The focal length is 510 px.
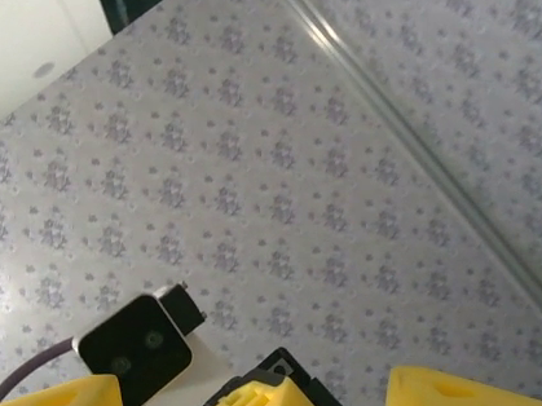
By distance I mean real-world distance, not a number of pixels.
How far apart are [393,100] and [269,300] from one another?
14.79 inches

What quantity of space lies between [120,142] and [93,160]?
0.050 meters

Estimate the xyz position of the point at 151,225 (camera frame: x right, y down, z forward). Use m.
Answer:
(-0.182, 0.035, 0.765)

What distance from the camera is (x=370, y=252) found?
818mm

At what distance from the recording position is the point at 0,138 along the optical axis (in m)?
0.738

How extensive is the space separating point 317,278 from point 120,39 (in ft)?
1.600

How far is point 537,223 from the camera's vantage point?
75.1cm

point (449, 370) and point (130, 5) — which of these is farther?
point (130, 5)

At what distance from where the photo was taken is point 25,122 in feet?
2.449

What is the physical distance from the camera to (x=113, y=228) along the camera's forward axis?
75.5 cm

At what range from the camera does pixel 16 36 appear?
2.490m

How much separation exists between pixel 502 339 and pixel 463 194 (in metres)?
0.246

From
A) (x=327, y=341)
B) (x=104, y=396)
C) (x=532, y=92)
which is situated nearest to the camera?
(x=104, y=396)

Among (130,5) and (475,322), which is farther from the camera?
(130,5)

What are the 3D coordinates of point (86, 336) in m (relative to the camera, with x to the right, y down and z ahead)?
(-0.081, 0.059, 0.217)

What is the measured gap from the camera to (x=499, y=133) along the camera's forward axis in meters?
0.679

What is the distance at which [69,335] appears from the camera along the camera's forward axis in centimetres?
72.7

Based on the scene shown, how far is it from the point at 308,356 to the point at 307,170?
0.292 metres

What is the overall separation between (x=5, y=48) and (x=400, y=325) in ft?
8.205

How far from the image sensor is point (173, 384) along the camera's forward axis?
22.9 centimetres

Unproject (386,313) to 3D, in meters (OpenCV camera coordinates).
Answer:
(0.182, 0.176, 0.811)

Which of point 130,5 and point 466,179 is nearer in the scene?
point 466,179

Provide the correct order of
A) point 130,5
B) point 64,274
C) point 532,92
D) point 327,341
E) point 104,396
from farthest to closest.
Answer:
point 130,5 > point 327,341 > point 64,274 > point 532,92 > point 104,396
